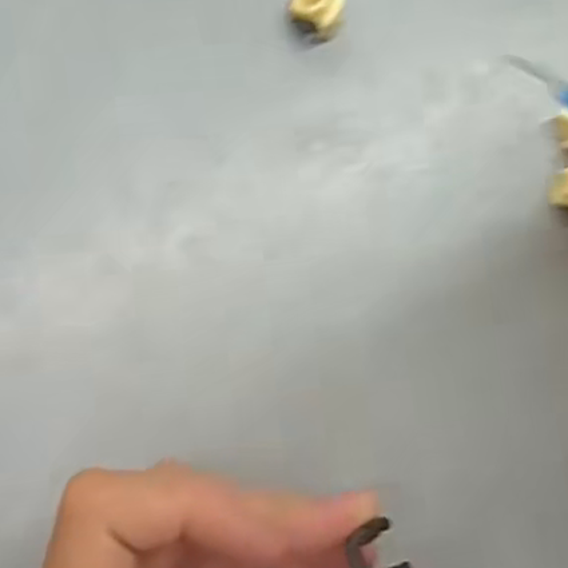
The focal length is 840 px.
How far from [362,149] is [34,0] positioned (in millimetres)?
107

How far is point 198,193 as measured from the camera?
0.796 feet

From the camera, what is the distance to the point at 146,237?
0.24 m

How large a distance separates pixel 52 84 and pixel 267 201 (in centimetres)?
7.1

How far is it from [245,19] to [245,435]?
0.398ft

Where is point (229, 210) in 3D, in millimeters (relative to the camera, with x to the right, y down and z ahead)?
(-16, -22, 243)

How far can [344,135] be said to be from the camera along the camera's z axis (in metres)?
0.25

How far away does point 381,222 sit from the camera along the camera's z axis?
0.812 feet

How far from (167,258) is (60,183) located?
3.8 cm

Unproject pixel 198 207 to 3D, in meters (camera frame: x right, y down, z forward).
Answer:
(-0.025, -0.022, 0.243)

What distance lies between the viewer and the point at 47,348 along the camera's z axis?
0.768ft

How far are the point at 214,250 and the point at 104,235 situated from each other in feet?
0.10

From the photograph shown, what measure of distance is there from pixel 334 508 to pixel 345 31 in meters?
0.14

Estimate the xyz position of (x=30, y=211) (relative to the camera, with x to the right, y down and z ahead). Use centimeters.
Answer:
(-7.2, -2.1, 23.8)

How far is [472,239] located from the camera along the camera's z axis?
0.25 metres

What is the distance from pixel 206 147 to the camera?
9.61 inches

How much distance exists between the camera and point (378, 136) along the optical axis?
0.816ft

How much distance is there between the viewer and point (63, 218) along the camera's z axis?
239mm
